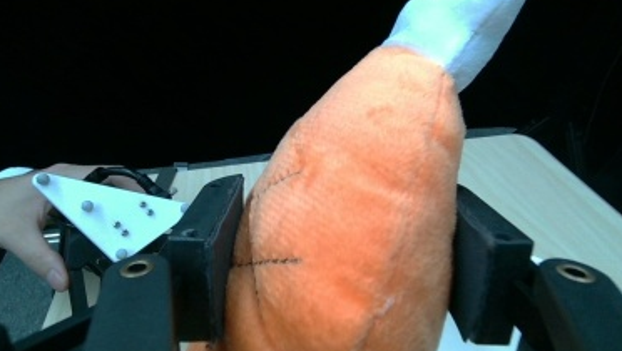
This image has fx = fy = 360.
At what distance from the camera does pixel 320,159 appear in cm?

7.2

What distance is pixel 373,303 from the camera at in cm?

6.4

At what distance from the camera does pixel 356,161 appear in cm?

7.0

distance from pixel 320,159 to pixel 356,161 in cm?

0.7

What's the camera's distance to pixel 211,214 in cm?

7.8

Estimate depth: pixel 238,295. (in cm)

7.4

